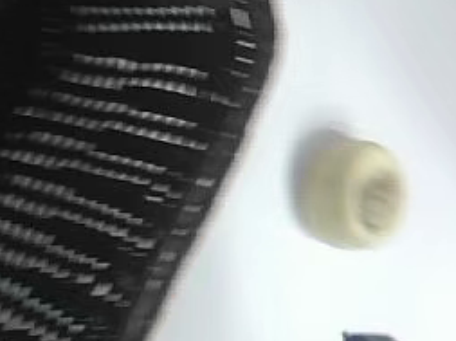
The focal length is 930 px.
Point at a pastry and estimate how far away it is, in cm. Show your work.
Pixel: (348, 186)
Opposite edges: (354, 139), (354, 248)
Size in the image = 248 - 139 = 109 px
Physical size ≈ 6.2 cm
Depth = focal length · physical size / size in the image = 930 · 6.2 / 109 = 52.9 cm
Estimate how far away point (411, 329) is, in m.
0.632
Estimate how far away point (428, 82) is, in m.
0.606
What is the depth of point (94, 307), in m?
0.325
